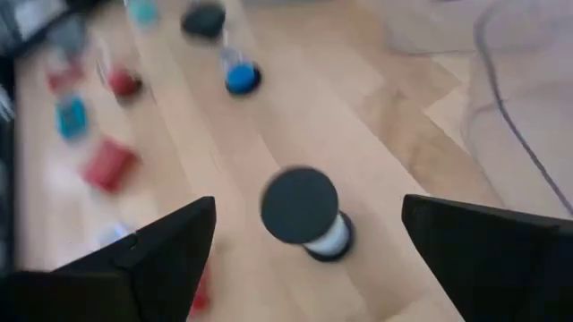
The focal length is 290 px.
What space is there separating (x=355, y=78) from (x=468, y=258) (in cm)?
25.9

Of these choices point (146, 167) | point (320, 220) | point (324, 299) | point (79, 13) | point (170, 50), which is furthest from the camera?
point (79, 13)

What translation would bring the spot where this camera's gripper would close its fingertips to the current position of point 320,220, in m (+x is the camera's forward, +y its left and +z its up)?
(0.052, -0.009, -0.015)

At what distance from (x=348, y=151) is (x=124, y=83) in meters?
0.32

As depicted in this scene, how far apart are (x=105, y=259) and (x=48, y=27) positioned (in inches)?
27.22

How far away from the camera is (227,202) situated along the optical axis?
0.30 m

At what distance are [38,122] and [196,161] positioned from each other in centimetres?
32.6

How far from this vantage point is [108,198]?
13.75 inches

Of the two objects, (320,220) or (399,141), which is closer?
(320,220)

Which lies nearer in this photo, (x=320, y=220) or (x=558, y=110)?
(x=320, y=220)

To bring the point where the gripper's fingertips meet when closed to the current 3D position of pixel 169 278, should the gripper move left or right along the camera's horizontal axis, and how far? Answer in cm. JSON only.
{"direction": "left", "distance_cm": 4.0}

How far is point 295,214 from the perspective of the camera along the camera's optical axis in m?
0.17

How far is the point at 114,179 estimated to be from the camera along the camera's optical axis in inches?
13.37

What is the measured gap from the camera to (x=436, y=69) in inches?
11.18

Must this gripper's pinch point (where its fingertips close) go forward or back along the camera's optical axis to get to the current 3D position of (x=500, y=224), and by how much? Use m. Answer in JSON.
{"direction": "back", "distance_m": 0.036}

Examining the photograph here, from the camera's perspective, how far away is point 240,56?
0.38m

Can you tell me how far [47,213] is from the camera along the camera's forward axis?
0.37m

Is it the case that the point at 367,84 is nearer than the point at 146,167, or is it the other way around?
the point at 367,84

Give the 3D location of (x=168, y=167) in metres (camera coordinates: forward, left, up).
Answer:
(0.339, 0.135, -0.009)

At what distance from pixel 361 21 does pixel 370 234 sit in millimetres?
244

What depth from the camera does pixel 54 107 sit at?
18.28 inches

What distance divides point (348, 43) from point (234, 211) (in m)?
0.23

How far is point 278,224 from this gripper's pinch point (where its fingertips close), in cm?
6.3

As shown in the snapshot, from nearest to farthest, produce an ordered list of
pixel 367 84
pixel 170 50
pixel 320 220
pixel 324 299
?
1. pixel 320 220
2. pixel 324 299
3. pixel 367 84
4. pixel 170 50

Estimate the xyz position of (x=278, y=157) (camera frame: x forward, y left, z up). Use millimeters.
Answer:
(299, 6, 3)

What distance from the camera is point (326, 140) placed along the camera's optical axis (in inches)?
11.41

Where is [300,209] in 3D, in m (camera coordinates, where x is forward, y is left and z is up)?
(0.167, -0.009, -0.028)
